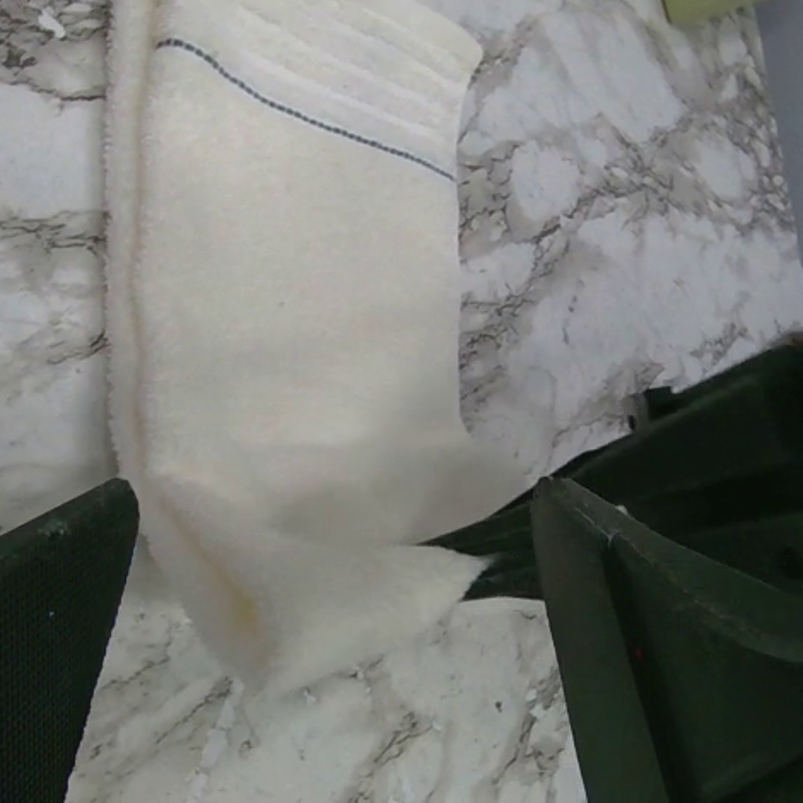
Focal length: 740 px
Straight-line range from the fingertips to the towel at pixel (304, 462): 5 in.
